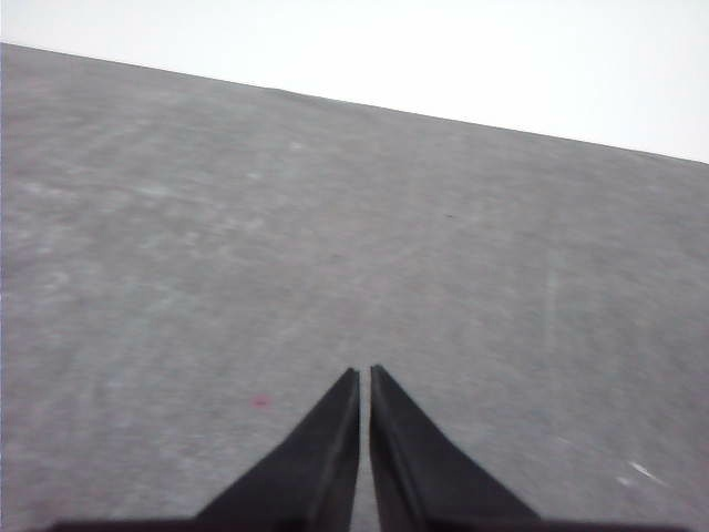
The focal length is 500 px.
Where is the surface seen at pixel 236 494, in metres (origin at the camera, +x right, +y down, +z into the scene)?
(-0.018, 0.033, 0.072)

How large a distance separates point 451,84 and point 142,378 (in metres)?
0.545

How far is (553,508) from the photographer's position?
0.224 meters

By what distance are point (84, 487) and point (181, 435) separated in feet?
0.137

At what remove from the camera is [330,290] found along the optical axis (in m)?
0.335

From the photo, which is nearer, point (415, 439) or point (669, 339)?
point (415, 439)

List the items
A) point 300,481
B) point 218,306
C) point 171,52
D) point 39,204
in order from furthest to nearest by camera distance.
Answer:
point 171,52, point 39,204, point 218,306, point 300,481

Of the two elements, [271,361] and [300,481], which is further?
[271,361]

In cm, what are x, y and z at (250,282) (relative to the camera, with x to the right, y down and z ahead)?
(-7.5, 1.2, 33.2)

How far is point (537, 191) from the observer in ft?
1.704

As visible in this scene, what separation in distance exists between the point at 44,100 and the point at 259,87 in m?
0.259

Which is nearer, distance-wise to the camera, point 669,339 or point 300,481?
point 300,481

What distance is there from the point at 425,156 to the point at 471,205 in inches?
4.56

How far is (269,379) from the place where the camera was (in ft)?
0.871

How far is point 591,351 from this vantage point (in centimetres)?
31.7

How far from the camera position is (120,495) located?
204mm

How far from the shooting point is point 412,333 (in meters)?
0.310

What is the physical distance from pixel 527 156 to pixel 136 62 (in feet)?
1.788

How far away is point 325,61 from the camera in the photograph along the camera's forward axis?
0.664 metres

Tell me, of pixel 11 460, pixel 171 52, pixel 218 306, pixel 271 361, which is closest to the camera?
pixel 11 460

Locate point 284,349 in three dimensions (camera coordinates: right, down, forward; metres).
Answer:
(-0.045, 0.048, 0.285)

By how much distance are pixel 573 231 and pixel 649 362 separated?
16.6cm

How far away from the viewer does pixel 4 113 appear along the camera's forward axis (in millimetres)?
511
